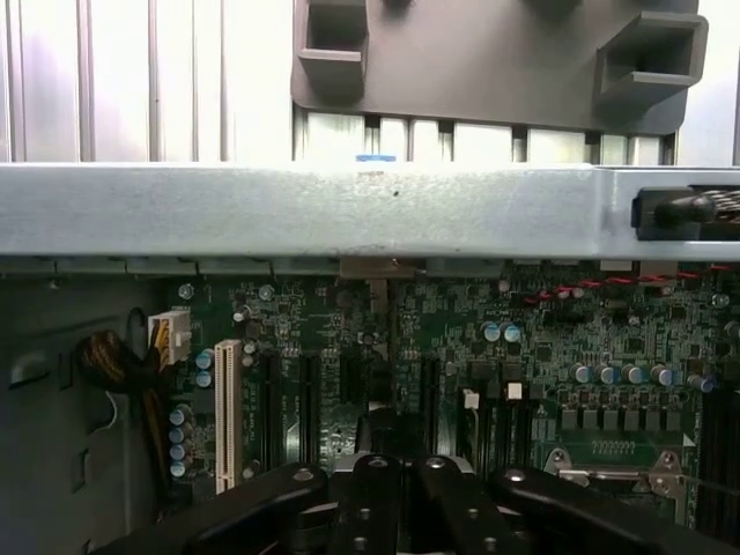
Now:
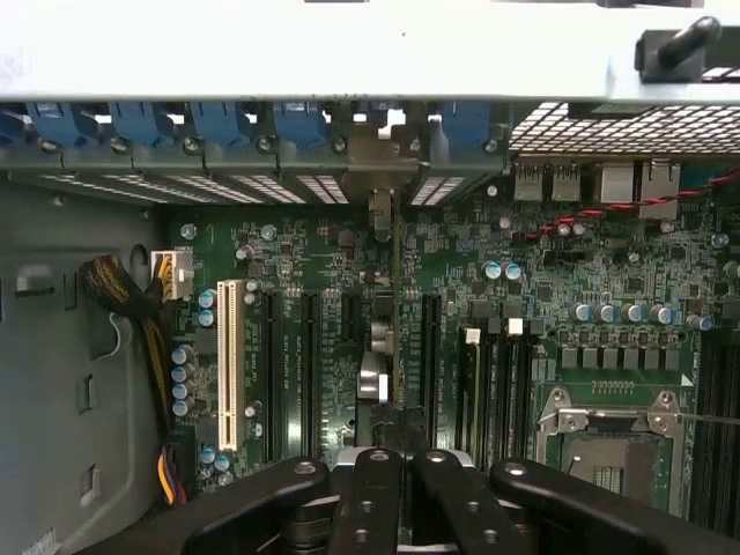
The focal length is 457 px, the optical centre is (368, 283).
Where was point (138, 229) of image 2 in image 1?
[134, 293]
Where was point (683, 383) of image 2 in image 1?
[685, 443]
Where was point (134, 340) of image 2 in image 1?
[131, 408]
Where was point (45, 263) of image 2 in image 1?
[40, 348]
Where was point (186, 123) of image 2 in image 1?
hidden
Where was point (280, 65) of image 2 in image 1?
[270, 225]
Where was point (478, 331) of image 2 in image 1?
[476, 396]
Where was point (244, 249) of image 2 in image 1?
[242, 310]
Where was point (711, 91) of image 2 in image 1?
[710, 248]
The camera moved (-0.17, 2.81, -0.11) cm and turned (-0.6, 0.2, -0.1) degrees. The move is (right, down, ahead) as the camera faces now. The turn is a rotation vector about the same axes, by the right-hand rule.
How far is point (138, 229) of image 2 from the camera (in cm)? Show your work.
Same point in image 1: (134, 293)
Lens distortion: small
With the camera's turn undone = (134, 293) rotated by (0.6, -0.2, 0.1) degrees = (132, 288)
Shift in y = 288 − 229 = 59 px
Pixels from centre = 288 − 283 = 5 px
Depth = (focal length × move down − pixels from centre × move ahead) / shift = (457 × 2.81 − 5 × (-0.11)) / 59 = (1284.17 − (-0.55)) / 59 = 1284.72 / 59 = 21.8 cm
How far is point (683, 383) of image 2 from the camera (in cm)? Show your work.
Same point in image 1: (685, 443)
Lens distortion: small
With the camera's turn undone = (685, 443) rotated by (0.6, -0.2, 0.1) degrees = (681, 438)
Shift in y = 438 − 383 = 55 px
Pixels from centre = 438 − 283 = 155 px
Depth = (focal length × move down − pixels from centre × move ahead) / shift = (457 × 2.81 − 155 × (-0.11)) / 55 = (1284.17 − (-17.05)) / 55 = 1301.22 / 55 = 23.7 cm
